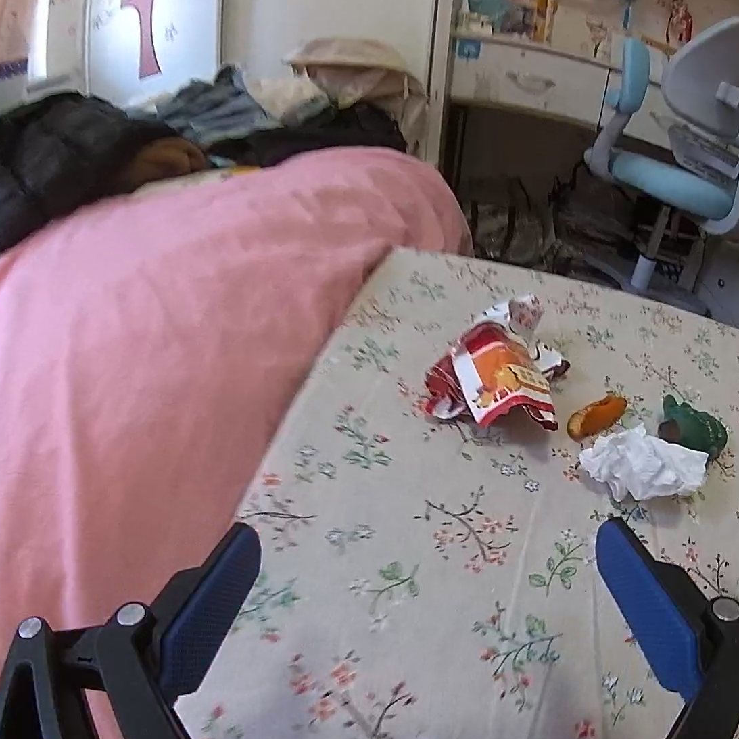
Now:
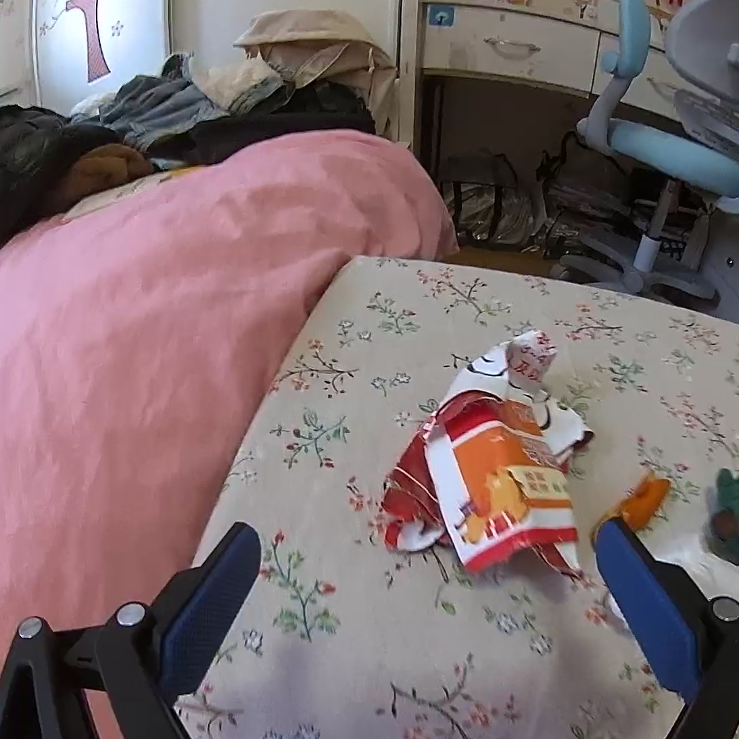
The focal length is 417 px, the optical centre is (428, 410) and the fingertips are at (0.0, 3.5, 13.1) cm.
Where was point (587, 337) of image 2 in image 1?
[571, 312]
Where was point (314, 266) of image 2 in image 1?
[369, 248]
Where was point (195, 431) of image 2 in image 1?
[287, 342]
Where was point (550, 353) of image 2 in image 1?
[540, 310]
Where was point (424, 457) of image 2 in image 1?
[452, 365]
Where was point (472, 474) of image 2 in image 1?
[484, 371]
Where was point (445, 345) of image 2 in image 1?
[466, 308]
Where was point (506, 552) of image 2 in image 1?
[505, 407]
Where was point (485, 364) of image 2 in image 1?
[494, 311]
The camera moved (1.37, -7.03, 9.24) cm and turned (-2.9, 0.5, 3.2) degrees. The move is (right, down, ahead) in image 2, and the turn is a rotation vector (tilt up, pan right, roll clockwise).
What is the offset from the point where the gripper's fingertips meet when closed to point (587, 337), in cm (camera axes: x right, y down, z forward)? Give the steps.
Match in image 1: (571, 312)
Lens distortion: too large to triangulate
Depth ≈ 29.4 cm
Right of the camera ≈ 12.0 cm
Down from the camera ≈ -5.5 cm
From the fingertips = (right, down, depth) - fingertips = (12.0, -5.5, 29.4) - (0.0, 3.5, 13.1) = (12.0, -9.0, 16.3) cm
If I closed now, would that point be between the fingertips? no
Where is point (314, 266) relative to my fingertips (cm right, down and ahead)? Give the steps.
Match in image 1: (369, 248)
Lens distortion: small
Without the rotation = (369, 248) rotated by (2.9, -0.5, -3.2) degrees = (354, 227)
Disparity in x = 354 - 314 = 40 px
Pixels from centre = 354 - 428 = -74 px
Depth = (focal length · move right - pixels from centre · move ahead) / disparity = (417 · 1.37 - (-74) · 9.24) / 40 = (571.29 - (-683.76)) / 40 = 1255.05 / 40 = 31.4 cm
Right of the camera ≈ -9.2 cm
Down from the camera ≈ -11.7 cm
From the fingertips = (right, down, depth) - fingertips = (-9.2, -11.7, 31.4) - (0.0, 3.5, 13.1) = (-9.2, -15.2, 18.3) cm
If I closed now, would that point be between the fingertips? no
